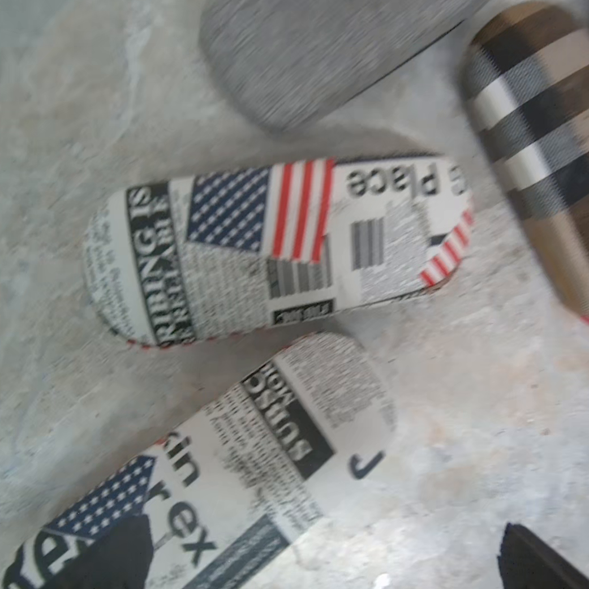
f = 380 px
Input: How should I move, left or right, to get my gripper in line with the plaid case seen at 577,172?
Options: right | left
Output: right
Input: From the hand camera, give the plaid case seen at 577,172's vertical offset from the gripper centerline.
Options: 2.5 inches up | 2.5 inches down
Output: 2.5 inches up
Input: If the gripper moves 7 inches in the direction it points, is it still short of the plaid case seen at 577,172, or not?
Options: Yes | No
Output: No
